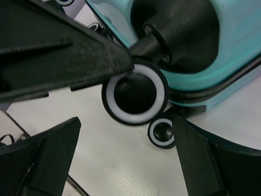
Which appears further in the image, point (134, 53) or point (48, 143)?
point (134, 53)

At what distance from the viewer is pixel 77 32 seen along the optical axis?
9.5cm

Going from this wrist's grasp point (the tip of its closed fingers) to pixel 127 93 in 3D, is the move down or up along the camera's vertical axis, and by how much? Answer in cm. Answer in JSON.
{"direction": "up", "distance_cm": 2.5}

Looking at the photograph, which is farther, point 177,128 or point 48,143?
point 177,128

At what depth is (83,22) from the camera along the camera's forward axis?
23.69 inches

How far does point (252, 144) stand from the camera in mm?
258

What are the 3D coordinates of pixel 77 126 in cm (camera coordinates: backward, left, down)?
(-14.5, 4.7, 2.3)

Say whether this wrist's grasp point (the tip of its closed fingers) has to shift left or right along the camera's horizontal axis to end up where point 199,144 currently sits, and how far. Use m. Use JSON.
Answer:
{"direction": "right", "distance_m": 0.045}

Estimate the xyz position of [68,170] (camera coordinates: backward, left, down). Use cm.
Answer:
(-12.4, 4.8, 5.4)

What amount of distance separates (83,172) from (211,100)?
0.971 ft

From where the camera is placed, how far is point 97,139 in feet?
1.222

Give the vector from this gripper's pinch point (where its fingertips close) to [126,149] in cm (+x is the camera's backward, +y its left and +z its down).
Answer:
(-18.7, 0.1, 8.3)

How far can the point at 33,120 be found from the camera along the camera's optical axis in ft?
1.606

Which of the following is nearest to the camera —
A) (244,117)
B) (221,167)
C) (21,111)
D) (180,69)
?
(221,167)

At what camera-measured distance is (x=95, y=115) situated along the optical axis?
406 mm

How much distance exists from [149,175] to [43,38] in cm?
28.5

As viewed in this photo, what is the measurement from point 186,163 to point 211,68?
0.101 m

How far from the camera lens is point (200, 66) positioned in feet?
0.515

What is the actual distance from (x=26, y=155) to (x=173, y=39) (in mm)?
124

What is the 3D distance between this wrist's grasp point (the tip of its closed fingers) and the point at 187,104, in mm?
116

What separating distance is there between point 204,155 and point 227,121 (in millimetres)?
245

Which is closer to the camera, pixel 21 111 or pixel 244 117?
pixel 244 117

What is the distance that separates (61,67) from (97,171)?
0.298 meters

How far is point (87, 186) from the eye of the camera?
1.092ft

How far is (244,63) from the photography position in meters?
0.180

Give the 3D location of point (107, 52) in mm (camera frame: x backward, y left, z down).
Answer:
(-97, 13, -30)

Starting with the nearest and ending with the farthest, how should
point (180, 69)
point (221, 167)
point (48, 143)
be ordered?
point (221, 167)
point (48, 143)
point (180, 69)
